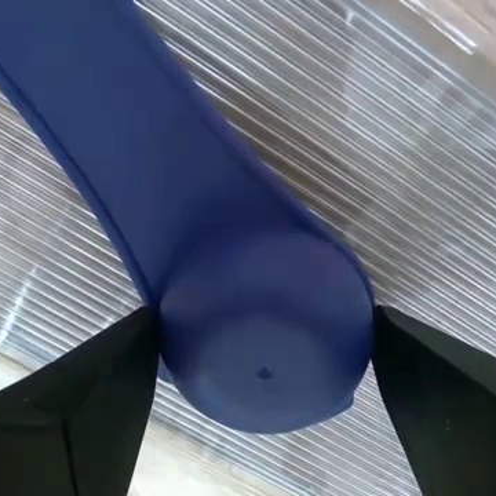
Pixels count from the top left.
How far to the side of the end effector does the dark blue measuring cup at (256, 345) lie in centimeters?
0.4 centimetres to the left.

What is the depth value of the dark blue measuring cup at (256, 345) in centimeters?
9.5 centimetres.

